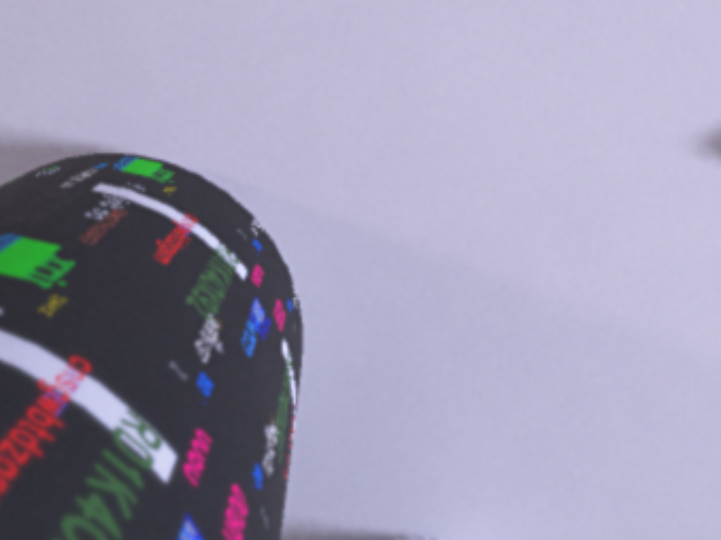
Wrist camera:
The estimated depth of the surface at [92, 373] from the camera is 6.8 centimeters.
distance from the surface at [92, 373] to the surface at [369, 453] is roughly 10.3 centimeters
The actual distance between the surface at [532, 81] and the surface at [594, 451] is close to 6.8 centimeters.
From the viewpoint of this photo, the surface at [62, 111] is 14.6 centimeters away.
The estimated depth of the surface at [52, 96] from the camera is 14.5 centimeters.
The surface at [254, 86] and the surface at [62, 111] sit about 3.4 centimeters from each other.
